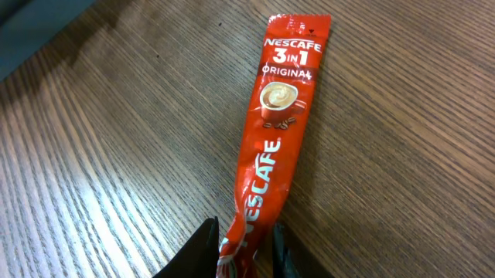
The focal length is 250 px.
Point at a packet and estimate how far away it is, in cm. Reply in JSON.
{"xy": [296, 35], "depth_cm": 13.6}
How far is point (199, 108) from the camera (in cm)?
14.4
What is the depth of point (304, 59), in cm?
12.7
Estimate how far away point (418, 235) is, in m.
0.103
